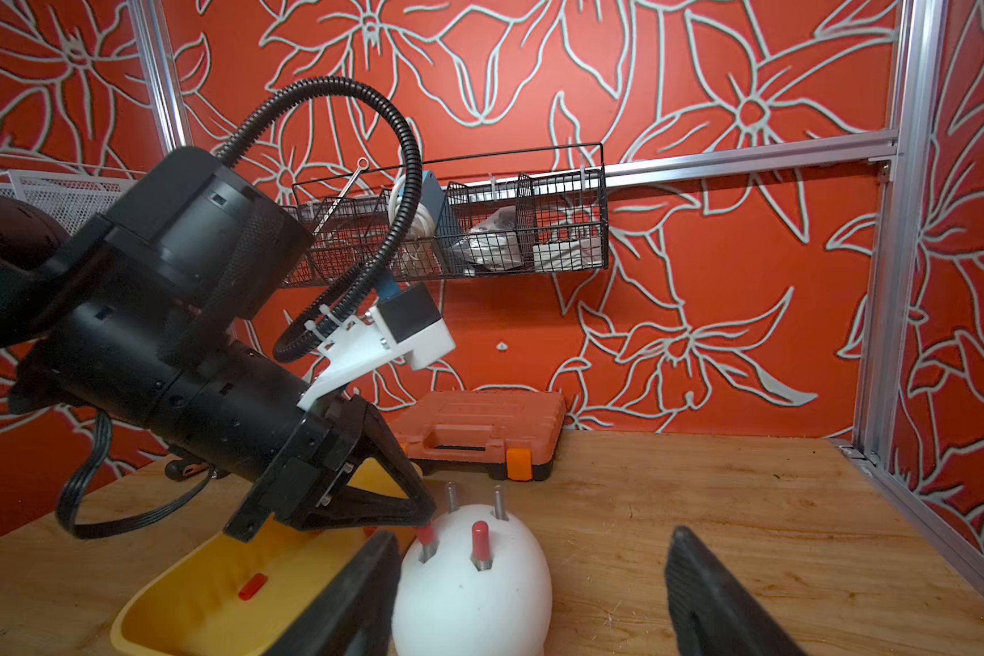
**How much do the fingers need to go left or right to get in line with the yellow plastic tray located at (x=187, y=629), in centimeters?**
left 31.1

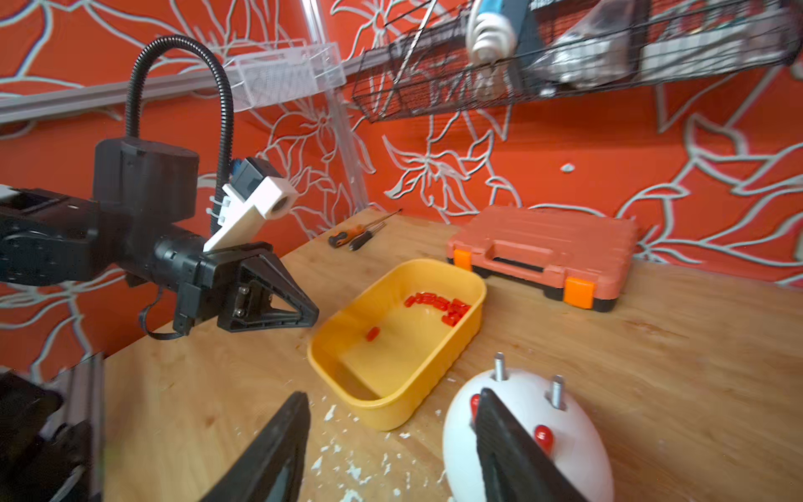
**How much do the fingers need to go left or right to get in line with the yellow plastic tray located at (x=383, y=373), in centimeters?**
left 1.6

